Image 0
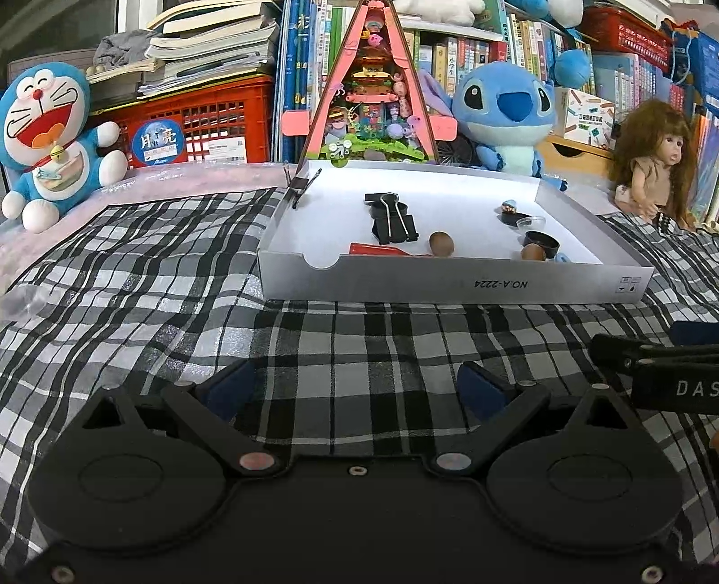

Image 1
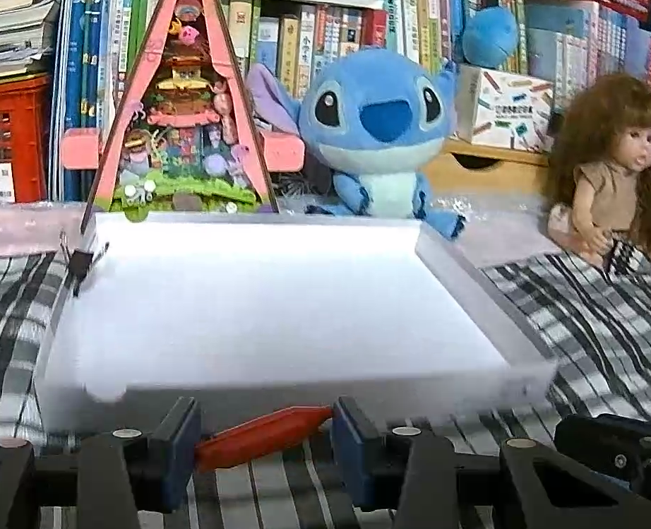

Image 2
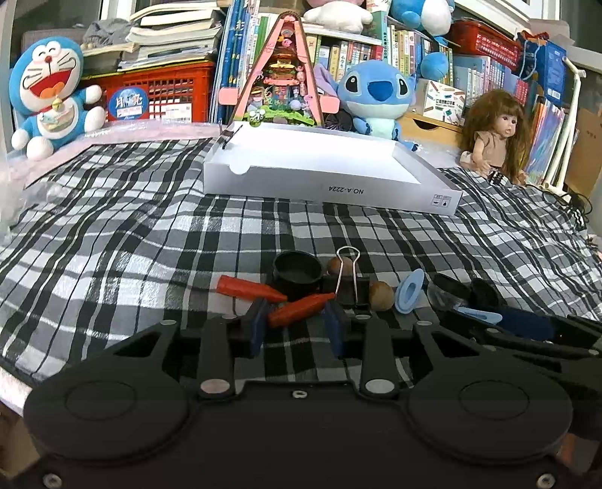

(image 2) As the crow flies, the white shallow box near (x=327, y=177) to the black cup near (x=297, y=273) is 12 centimeters.
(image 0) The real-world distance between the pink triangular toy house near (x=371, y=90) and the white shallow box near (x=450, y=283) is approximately 29 centimeters.
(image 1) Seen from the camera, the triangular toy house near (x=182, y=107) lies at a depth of 43 centimeters.
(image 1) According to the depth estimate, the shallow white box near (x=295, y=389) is 25 centimeters from the camera.
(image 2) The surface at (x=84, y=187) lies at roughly 26 centimeters from the camera.
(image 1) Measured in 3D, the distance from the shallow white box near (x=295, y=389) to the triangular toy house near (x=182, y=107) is 29 centimeters.
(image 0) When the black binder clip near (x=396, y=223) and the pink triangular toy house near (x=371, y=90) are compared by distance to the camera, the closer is the black binder clip.
